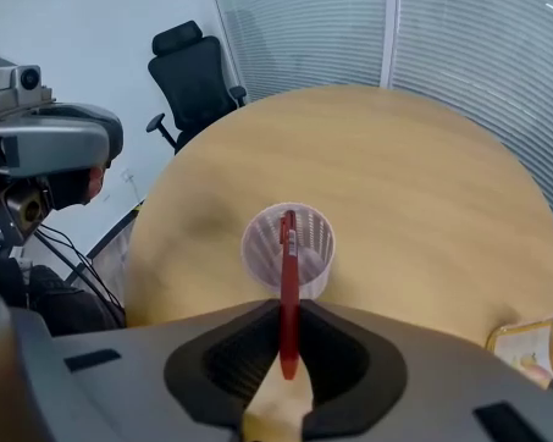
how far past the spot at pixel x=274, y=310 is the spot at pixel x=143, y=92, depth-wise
Something like 890 mm.
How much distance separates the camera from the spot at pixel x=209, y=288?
Approximately 249 mm.
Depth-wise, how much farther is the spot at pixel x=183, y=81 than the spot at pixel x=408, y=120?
Something like 648 mm.
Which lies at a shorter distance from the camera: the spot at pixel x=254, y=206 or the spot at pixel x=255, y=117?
The spot at pixel x=254, y=206, it seems.
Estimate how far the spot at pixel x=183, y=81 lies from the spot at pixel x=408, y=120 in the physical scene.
The distance is about 1406 mm.
